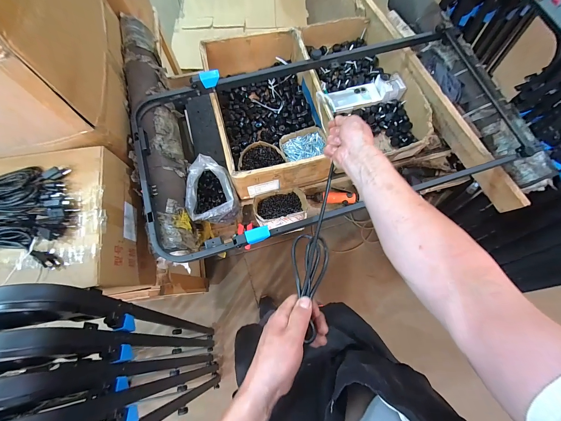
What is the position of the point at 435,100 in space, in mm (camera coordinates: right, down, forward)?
(530, -378, 822)

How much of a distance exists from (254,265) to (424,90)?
45.49 inches

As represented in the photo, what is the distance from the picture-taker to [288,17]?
1956 mm

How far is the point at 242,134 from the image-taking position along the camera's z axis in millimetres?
885

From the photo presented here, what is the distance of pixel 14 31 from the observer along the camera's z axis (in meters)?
0.396

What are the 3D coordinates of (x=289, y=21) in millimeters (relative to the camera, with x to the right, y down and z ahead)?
(73, -1555, 1966)

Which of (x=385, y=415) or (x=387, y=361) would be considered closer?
(x=385, y=415)

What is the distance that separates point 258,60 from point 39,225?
845mm

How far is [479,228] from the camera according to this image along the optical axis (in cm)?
113.9

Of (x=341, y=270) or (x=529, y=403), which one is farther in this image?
(x=341, y=270)

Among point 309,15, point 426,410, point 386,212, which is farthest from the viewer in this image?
point 309,15

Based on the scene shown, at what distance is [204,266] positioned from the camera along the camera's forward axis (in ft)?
4.357

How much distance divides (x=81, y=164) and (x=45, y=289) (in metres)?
0.295

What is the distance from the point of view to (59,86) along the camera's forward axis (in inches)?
19.01

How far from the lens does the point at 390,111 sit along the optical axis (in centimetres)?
90.9

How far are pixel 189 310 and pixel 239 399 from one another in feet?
3.897

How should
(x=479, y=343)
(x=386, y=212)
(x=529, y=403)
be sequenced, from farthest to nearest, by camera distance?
(x=386, y=212), (x=479, y=343), (x=529, y=403)

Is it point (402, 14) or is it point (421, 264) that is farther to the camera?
point (402, 14)

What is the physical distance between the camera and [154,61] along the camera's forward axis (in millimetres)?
799

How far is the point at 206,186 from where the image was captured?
78.5cm

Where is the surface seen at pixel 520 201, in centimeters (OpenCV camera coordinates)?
(69.4, -2.7, 69.3)

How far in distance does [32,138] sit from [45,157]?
0.157 ft

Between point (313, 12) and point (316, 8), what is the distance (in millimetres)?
41
